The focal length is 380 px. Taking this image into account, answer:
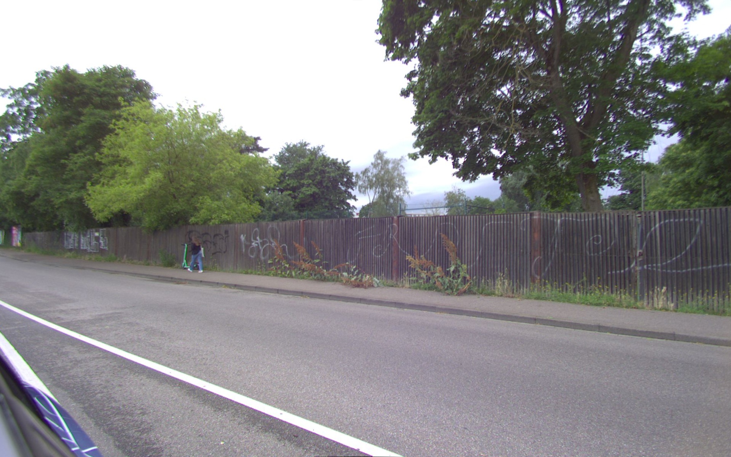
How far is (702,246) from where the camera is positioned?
7.48 m

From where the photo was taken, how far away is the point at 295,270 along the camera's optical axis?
13.4m

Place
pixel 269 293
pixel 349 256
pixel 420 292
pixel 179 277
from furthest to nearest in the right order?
1. pixel 179 277
2. pixel 349 256
3. pixel 269 293
4. pixel 420 292

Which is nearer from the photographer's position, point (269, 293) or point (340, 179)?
point (269, 293)

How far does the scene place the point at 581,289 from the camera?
28.4 feet

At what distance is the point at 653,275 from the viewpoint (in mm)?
7880

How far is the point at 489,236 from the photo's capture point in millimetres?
9938

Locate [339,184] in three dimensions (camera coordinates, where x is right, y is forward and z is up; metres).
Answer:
(-3.55, 67.36, 7.30)

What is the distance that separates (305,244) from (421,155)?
22.6 feet

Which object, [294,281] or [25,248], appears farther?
[25,248]

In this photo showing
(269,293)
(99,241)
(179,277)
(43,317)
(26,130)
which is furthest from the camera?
(26,130)

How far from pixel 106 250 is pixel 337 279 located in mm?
19626

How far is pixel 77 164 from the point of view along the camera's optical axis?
20646mm

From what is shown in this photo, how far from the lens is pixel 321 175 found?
229 feet

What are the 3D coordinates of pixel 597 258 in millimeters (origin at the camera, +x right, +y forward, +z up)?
(5302, 8467, -675)

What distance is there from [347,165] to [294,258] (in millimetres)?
57383

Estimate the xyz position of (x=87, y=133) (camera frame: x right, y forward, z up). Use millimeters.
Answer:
(-15193, 21200, 5062)

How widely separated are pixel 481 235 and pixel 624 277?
10.5ft

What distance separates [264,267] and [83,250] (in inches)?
773

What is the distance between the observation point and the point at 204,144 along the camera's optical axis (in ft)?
58.6

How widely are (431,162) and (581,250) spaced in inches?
392

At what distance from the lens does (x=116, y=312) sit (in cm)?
783

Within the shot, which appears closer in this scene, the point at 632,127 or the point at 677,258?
the point at 677,258
